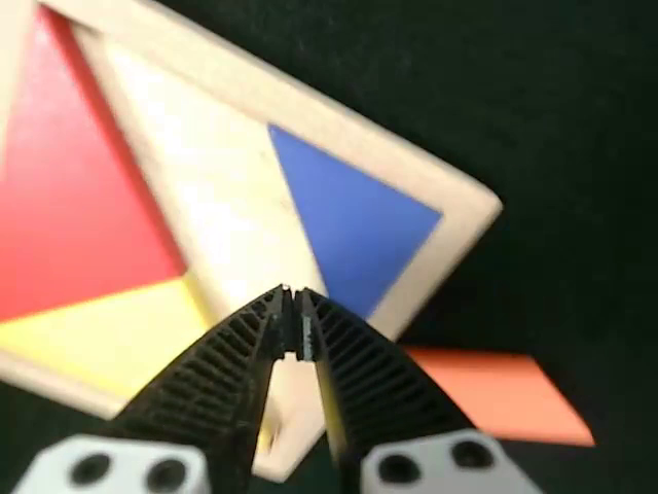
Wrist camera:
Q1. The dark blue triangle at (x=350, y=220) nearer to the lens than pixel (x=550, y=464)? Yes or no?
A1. yes

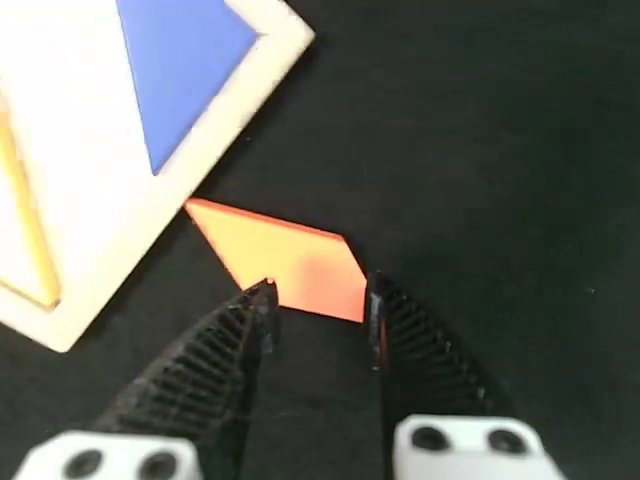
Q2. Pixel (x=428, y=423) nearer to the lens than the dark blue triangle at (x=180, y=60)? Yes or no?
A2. yes

